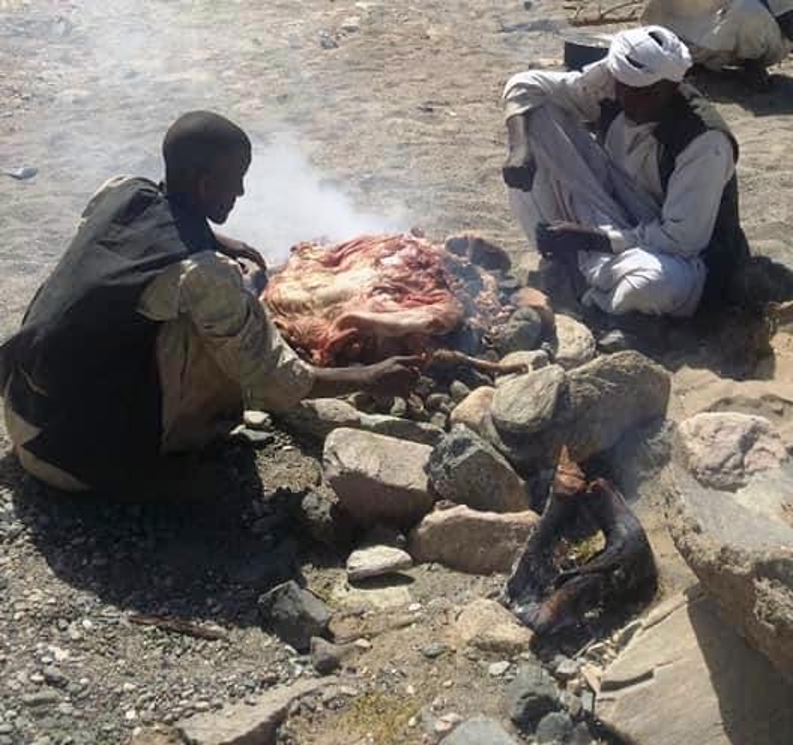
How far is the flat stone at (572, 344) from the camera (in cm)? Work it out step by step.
Edge pixels: (566, 314), (566, 368)
Physical size ≈ 24.0 cm
Size in pixels = 368 - 314 = 54 px
Focal length ≈ 1090 px
Distance = focal length × physical size / size in pixels = 1090 × 24.0 / 54 = 484.4 cm
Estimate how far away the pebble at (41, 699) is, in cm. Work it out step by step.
Edge pixels: (22, 701), (59, 695)
Physical size ≈ 10.4 cm
Size in pixels = √((59 - 22)² + (701 - 695)²) = 37 px
Distance = focal length × physical size / size in pixels = 1090 × 10.4 / 37 = 306.4 cm
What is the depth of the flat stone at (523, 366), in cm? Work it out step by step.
Edge pixels: (495, 378), (549, 357)
Physical size ≈ 24.8 cm
Size in pixels = √((549 - 495)² + (378 - 357)²) = 58 px
Distance = focal length × physical size / size in pixels = 1090 × 24.8 / 58 = 466.1 cm
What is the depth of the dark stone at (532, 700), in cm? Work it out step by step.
Edge pixels: (527, 662), (527, 730)
Physical size ≈ 18.4 cm
Size in pixels = 730 - 662 = 68 px
Distance = focal length × physical size / size in pixels = 1090 × 18.4 / 68 = 294.9 cm
